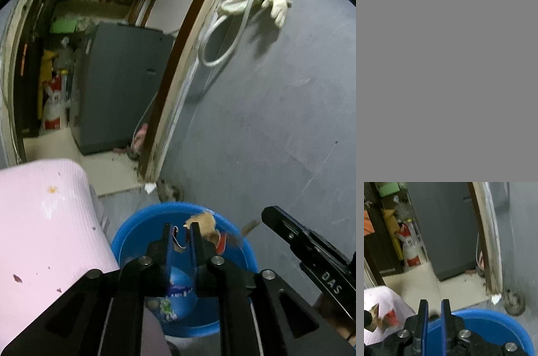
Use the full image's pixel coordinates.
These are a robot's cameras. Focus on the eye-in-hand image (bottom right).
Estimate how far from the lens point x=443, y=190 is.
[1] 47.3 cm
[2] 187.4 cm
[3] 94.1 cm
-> [3] 94.1 cm
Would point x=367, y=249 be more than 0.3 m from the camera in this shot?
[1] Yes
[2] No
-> [1] Yes
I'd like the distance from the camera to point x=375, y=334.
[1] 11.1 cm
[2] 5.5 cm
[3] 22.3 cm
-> [3] 22.3 cm
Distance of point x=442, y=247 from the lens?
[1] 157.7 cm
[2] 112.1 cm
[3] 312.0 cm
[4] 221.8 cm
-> [2] 112.1 cm
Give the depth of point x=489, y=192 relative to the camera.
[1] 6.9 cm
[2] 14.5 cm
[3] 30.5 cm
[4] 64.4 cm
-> [4] 64.4 cm
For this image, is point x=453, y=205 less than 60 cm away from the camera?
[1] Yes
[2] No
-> [2] No
